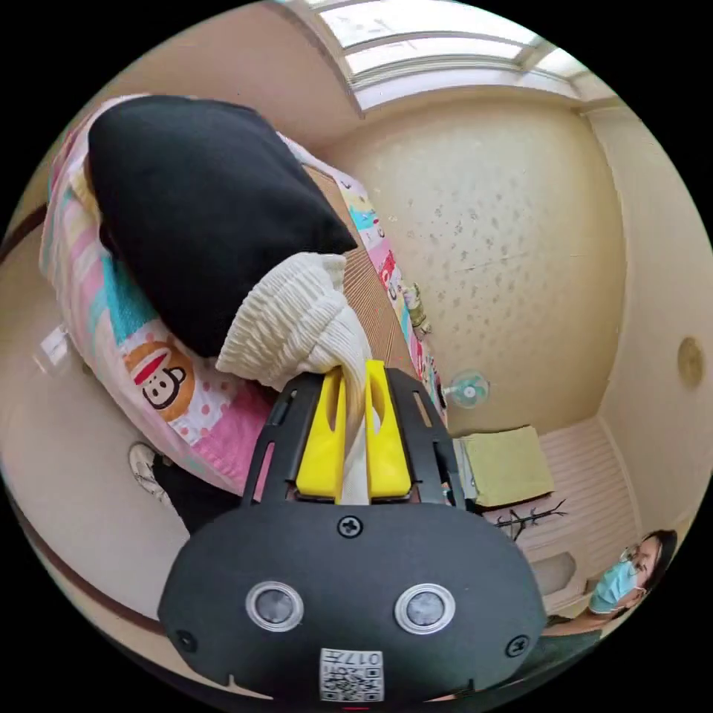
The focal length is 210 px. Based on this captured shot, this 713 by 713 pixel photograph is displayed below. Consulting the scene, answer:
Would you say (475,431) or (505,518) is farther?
(475,431)

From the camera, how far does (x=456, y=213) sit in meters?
1.335

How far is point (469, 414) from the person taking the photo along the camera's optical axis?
2502 millimetres

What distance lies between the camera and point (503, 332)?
181.0cm

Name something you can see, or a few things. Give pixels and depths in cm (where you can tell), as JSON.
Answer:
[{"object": "colourful quilt", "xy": [156, 379]}, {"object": "ribbed white waistband", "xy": [297, 327]}, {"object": "fan", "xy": [466, 388], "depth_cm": 192.2}, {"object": "black cushion", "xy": [200, 208]}]

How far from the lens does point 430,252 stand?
5.190ft

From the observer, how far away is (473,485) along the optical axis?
213.5 centimetres

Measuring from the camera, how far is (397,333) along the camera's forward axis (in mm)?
1103

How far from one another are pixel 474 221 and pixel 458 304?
0.765 meters

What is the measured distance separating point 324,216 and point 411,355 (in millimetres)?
1235

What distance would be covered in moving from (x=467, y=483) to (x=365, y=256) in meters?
2.654

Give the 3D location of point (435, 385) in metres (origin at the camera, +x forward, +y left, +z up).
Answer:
(1.923, -0.736, -0.205)

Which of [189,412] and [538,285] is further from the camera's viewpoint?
[538,285]

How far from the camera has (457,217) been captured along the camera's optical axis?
1.350 metres

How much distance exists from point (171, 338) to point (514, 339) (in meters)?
2.459

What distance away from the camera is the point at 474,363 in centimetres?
208.2

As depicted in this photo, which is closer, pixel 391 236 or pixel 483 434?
pixel 391 236

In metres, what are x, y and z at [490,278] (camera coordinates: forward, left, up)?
(1.566, -1.176, 0.754)
